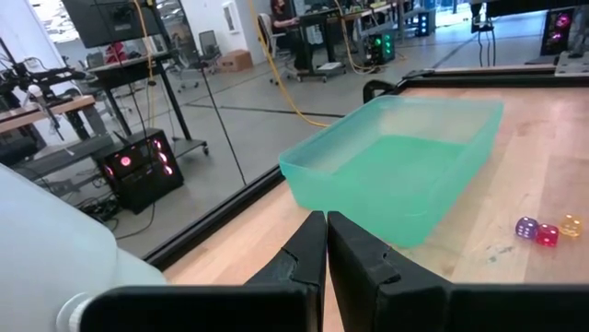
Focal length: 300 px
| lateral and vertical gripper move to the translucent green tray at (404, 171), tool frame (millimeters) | right 134; down 85 |
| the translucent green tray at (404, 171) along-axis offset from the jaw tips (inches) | 11.1 |
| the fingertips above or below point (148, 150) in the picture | below |
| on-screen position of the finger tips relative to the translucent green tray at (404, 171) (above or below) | below |
